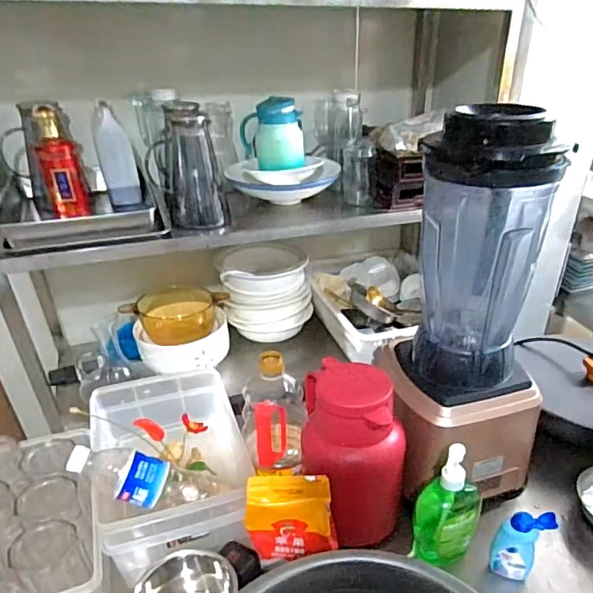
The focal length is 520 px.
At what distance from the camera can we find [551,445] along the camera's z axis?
0.778 m

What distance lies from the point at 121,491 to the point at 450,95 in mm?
1469

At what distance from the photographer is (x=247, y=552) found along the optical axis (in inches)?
25.44

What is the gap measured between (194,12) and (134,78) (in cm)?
22.8

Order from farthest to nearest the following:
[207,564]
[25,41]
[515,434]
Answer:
[25,41]
[515,434]
[207,564]

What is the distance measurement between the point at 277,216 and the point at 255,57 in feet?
1.543

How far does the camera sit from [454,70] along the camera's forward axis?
1.599 meters

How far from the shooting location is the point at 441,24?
1554 millimetres

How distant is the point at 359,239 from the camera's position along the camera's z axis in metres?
1.766

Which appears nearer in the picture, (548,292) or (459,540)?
(459,540)

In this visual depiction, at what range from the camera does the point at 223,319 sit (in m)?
1.562

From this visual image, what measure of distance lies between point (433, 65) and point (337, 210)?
0.550m

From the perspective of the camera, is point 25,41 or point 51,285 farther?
point 51,285

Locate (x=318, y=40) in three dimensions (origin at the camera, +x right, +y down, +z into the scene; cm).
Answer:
(7.6, -67.8, 157.2)

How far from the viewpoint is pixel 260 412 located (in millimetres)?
695

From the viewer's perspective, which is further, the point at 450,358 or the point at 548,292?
the point at 548,292

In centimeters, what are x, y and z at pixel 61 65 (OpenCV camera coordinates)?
(-56.5, -54.5, 146.8)

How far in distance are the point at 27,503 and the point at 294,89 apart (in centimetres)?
132.7

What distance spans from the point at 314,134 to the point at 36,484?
1.202 meters

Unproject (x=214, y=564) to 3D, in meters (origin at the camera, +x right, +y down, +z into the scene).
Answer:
(-0.094, 0.311, 0.568)

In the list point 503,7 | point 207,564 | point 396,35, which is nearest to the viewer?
point 207,564

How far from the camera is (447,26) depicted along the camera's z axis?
5.090 ft

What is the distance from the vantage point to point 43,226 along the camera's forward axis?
3.879ft
